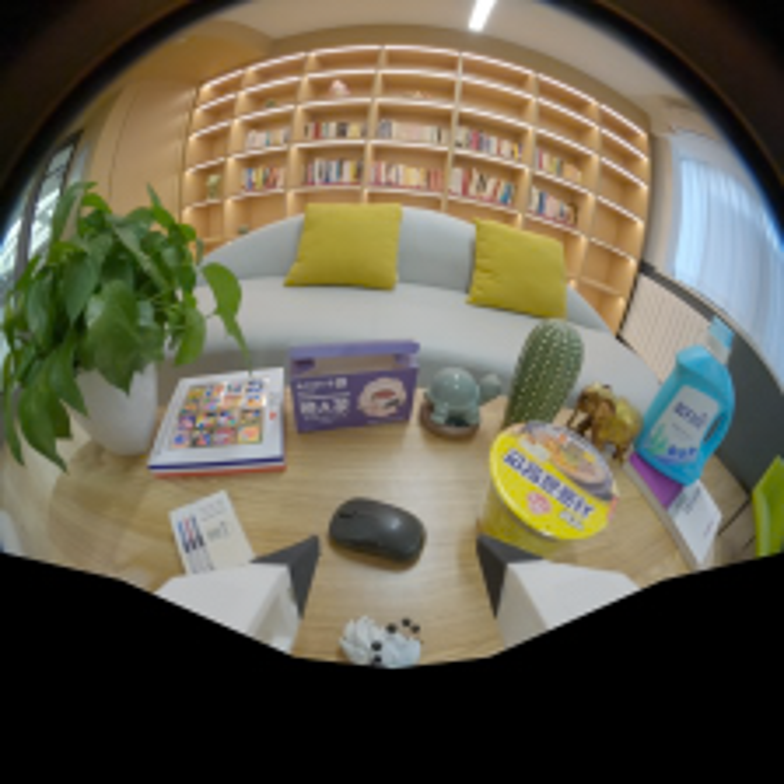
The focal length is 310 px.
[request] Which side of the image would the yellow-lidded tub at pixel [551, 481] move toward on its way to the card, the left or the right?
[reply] left
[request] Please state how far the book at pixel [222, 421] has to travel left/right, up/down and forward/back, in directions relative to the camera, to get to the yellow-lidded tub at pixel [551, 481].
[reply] right: 0.367 m, down: 0.041 m, back: 0.122 m
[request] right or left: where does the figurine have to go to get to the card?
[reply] left
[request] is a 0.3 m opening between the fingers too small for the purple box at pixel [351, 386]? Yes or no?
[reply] no
